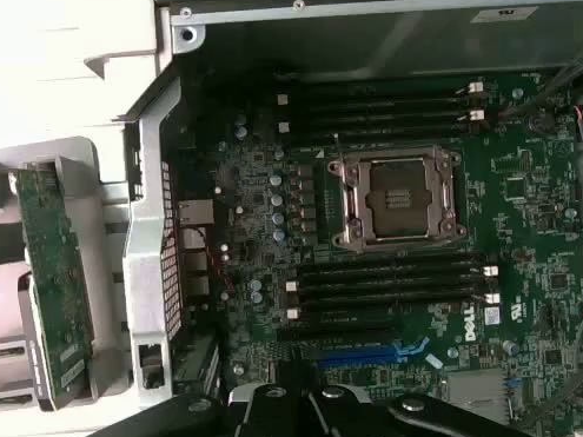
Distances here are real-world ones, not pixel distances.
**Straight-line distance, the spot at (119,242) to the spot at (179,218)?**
0.079 m

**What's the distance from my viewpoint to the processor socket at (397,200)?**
0.356 m

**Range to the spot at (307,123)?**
0.350 m

